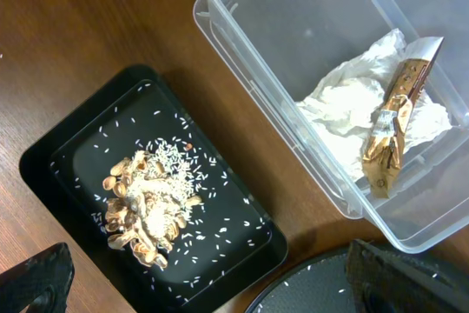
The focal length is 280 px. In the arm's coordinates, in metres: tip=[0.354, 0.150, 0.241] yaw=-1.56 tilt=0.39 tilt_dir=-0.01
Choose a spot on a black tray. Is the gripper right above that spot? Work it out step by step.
Black tray: pixel (72, 160)
Spot straight below the gripper: (209, 171)
Error right in the image ≈ -0.164 m
Error up in the image ≈ 0.012 m
Image right, in the arm's axes = (cos(yaw), sin(yaw)) = (cos(-1.56), sin(-1.56)) = (0.011, -1.000)
Image up, in the arm's axes = (-sin(yaw), cos(yaw)) = (1.000, 0.011)
Move = error right · image right + error up · image up = -0.164 · (0.011, -1.000) + 0.012 · (1.000, 0.011) = (0.010, 0.164) m
Target = tip + move = (0.354, 0.150) + (0.010, 0.164) = (0.364, 0.314) m
Distance to move = √(0.010² + 0.164²) = 0.164 m
Lined up (within 0.02 m)? 0.164 ≥ 0.02, so no
